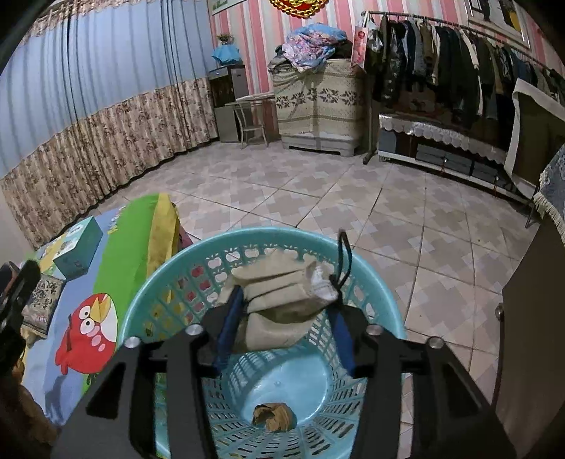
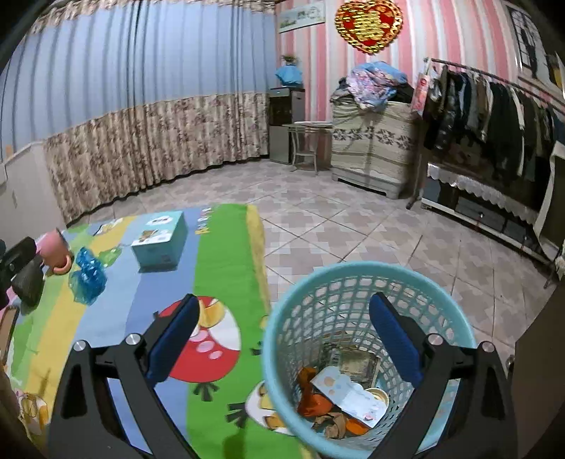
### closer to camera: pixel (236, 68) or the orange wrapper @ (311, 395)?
the orange wrapper @ (311, 395)

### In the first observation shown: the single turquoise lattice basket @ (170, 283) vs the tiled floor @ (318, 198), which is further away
the tiled floor

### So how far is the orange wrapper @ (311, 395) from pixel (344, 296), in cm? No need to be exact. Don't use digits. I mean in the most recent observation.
nineteen centimetres

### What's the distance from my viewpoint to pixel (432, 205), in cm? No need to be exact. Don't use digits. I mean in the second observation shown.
one hundred fifty-five centimetres

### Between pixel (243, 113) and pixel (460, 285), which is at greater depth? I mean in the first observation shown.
pixel (243, 113)

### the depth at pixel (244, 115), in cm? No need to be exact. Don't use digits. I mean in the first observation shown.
two hundred thirty-two centimetres

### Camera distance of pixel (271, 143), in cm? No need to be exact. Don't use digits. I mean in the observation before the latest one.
two hundred twenty-eight centimetres

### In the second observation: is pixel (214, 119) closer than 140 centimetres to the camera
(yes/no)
no

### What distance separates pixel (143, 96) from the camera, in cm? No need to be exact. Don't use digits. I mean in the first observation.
one hundred seventy-two centimetres

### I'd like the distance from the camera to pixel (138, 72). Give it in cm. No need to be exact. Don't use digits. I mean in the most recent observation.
one hundred forty centimetres

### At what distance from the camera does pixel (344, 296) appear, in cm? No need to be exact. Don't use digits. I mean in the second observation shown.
thirty centimetres

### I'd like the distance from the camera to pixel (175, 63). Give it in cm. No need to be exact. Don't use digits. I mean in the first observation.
one hundred eighty-one centimetres

